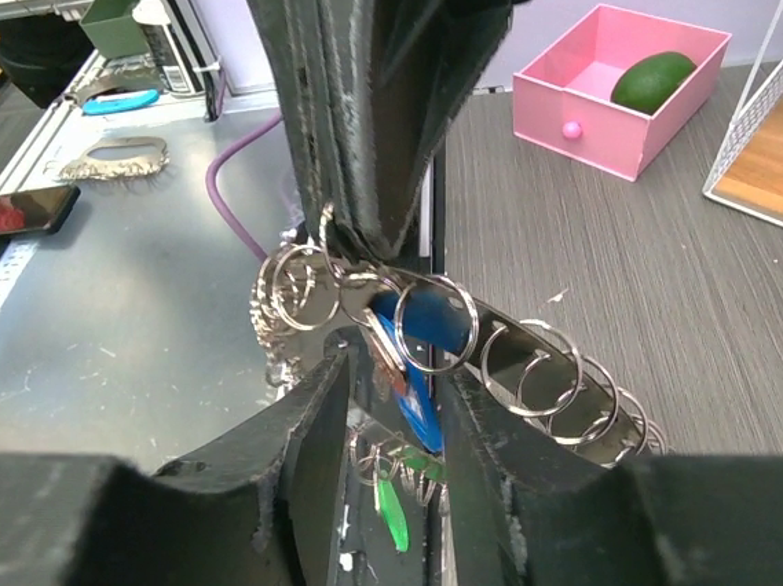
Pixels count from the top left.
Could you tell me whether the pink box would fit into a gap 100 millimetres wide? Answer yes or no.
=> No.
